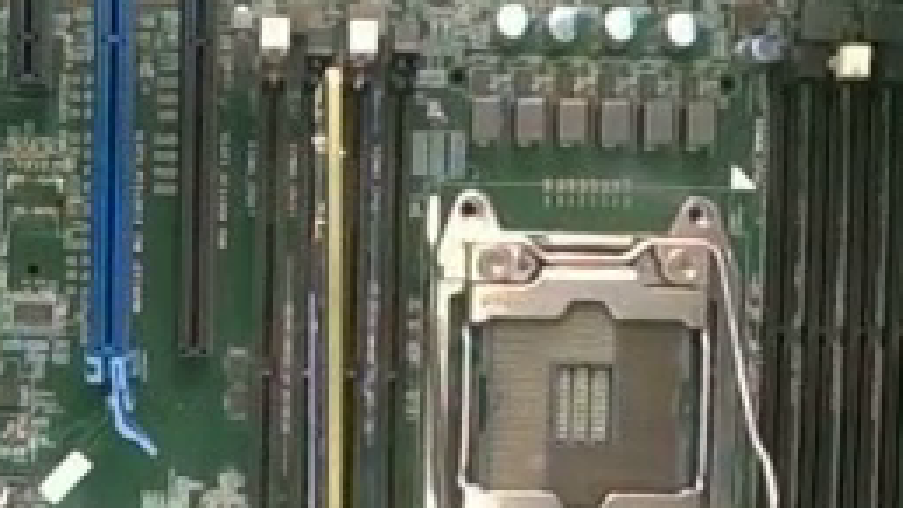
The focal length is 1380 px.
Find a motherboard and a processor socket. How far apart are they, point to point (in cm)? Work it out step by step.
Motherboard: at (414, 243), depth ≈ 33.8 cm
Processor socket: at (579, 429), depth ≈ 33.7 cm
Difference across the image ≈ 6.1 cm
Depth difference = 33.8 − 33.7 = 0.1 cm
Distance = √(difference across the image² + depth difference²) = √(6.1² + 0.1²) = 6.1 cm
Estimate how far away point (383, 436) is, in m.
0.338
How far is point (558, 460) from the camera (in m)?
0.337
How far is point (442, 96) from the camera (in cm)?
33.7
